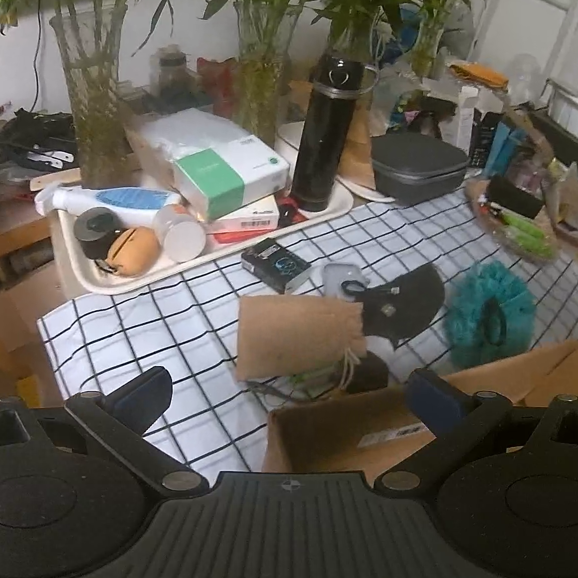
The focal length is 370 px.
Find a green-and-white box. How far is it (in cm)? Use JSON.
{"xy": [225, 177], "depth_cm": 45.1}
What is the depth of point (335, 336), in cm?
36.4
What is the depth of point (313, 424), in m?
0.19
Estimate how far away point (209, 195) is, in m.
0.43
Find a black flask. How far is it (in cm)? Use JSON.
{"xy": [338, 78], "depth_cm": 41.9}
